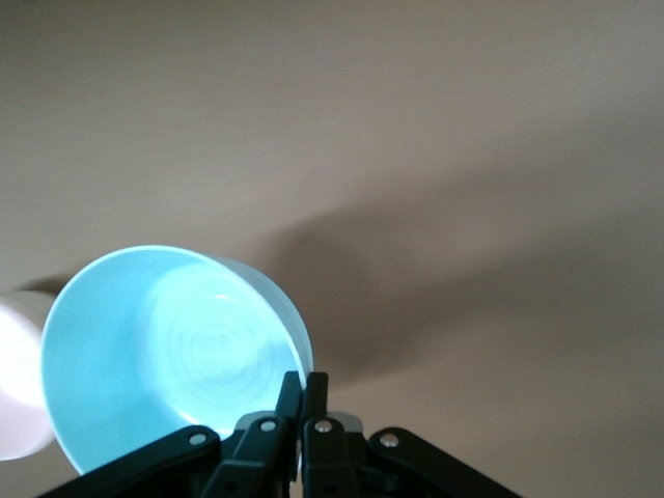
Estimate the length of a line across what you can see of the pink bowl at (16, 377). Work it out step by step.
Real span ≈ 11.1 cm
Edge pixels: (27, 291), (27, 455)
Apparent span = 455 − 291 = 164 px
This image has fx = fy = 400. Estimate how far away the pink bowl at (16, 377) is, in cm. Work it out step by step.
Distance from the camera = focal length × real span / apparent span = 400 × 11.1 / 164 = 27.1 cm
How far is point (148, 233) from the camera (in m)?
0.285
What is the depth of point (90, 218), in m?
0.288
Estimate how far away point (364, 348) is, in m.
0.281
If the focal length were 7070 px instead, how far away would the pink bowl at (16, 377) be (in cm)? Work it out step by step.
Distance from the camera = focal length × real span / apparent span = 7070 × 11.1 / 164 = 478.5 cm
